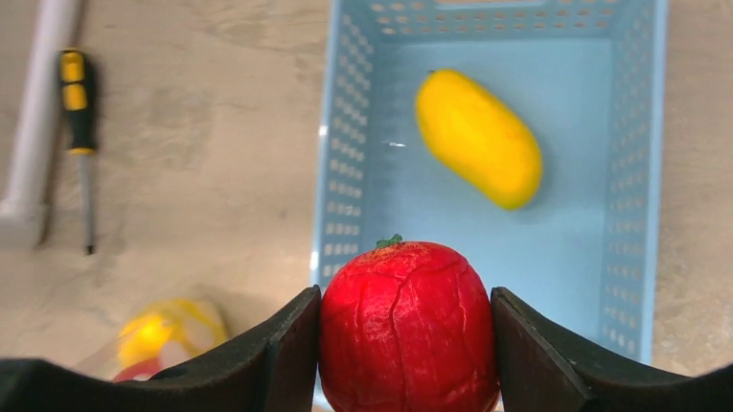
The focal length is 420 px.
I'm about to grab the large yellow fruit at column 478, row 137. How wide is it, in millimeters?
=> 58 mm
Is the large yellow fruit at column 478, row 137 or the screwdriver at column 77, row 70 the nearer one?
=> the large yellow fruit
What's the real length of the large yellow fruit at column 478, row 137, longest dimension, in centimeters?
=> 11.1 cm
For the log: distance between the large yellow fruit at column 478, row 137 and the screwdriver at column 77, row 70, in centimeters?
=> 38.9 cm
